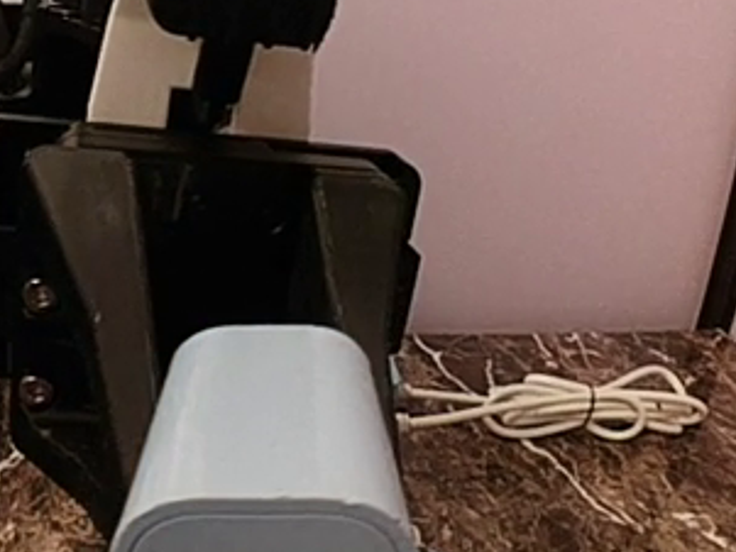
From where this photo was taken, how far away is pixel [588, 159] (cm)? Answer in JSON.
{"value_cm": 78.7}
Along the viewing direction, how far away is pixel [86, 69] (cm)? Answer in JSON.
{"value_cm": 26.4}
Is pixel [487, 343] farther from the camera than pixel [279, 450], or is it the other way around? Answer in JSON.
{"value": "pixel [487, 343]"}
